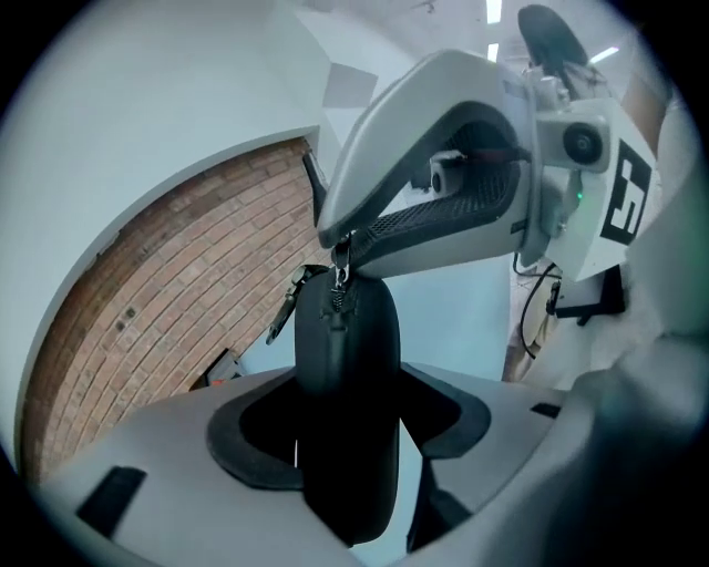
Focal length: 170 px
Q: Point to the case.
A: [346, 410]
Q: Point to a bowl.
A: I'd need a view that shows the bowl, and this one doesn't.
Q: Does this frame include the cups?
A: no
